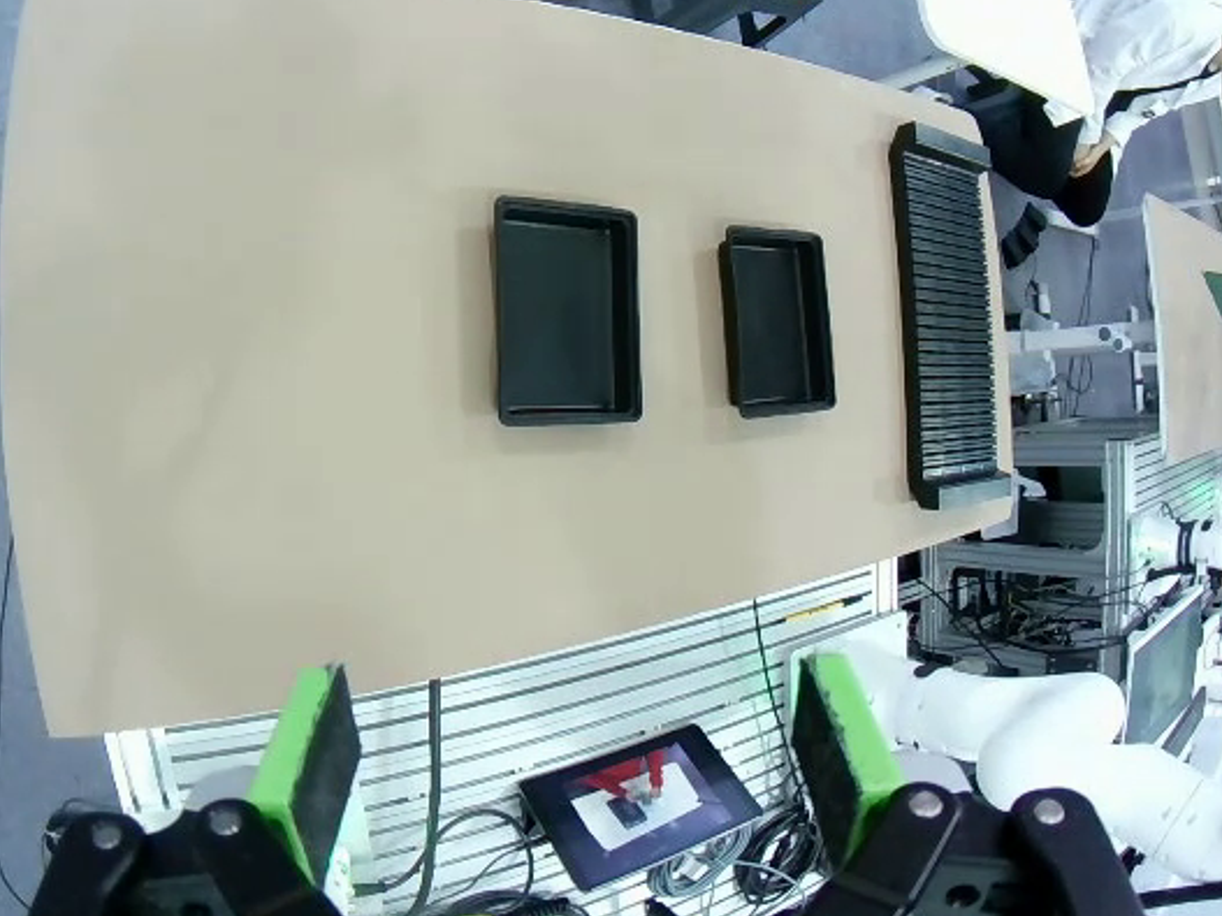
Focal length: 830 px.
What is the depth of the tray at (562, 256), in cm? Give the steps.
True size ≈ 12.6 cm
Edges: (497, 312), (636, 308)
Apparent size = √((636 − 497)² + (312 − 308)²) = 139 px
Distance from the camera = focal length × true size / apparent size = 830 × 12.6 / 139 = 75.2 cm
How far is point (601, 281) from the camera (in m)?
0.75
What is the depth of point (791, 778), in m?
1.05
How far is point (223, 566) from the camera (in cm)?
58.0
